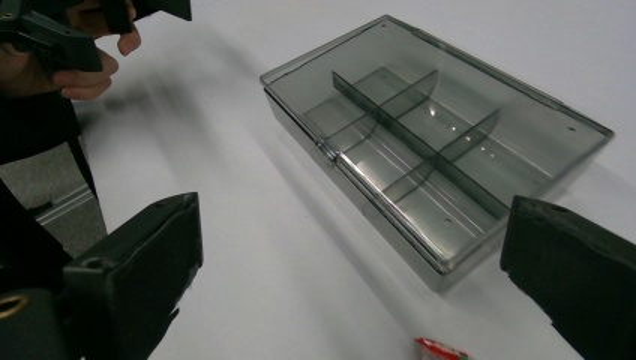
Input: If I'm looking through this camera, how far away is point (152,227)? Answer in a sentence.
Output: The z-distance from the camera to point (152,227) is 6.0 centimetres.
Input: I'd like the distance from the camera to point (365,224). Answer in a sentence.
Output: The estimated depth of point (365,224) from the camera is 21.8 centimetres.
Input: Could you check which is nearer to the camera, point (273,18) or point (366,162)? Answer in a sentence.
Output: Of point (273,18) and point (366,162), nearest the camera position is point (366,162).
